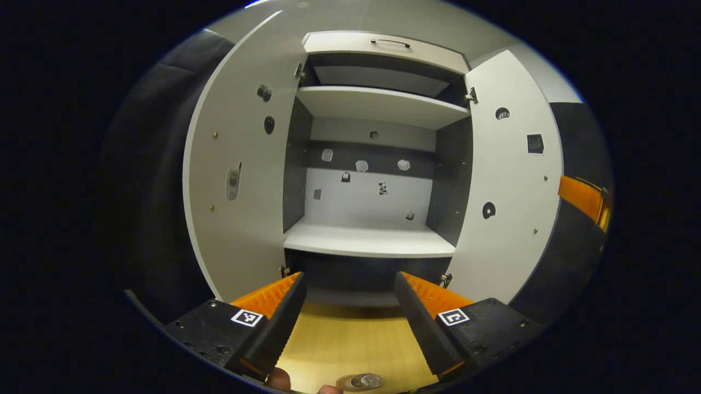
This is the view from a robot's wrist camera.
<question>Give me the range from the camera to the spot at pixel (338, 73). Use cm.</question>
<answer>46.9 centimeters</answer>
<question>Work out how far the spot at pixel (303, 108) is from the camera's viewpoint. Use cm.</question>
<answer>46.0 centimeters</answer>
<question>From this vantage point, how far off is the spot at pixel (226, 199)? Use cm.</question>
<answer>18.1 centimeters</answer>
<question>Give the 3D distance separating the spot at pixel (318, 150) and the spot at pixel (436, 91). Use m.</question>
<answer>0.546 meters</answer>
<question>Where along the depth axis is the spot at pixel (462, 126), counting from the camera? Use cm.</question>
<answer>39.6 centimeters</answer>
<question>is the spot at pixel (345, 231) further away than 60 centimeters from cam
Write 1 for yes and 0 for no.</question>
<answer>0</answer>
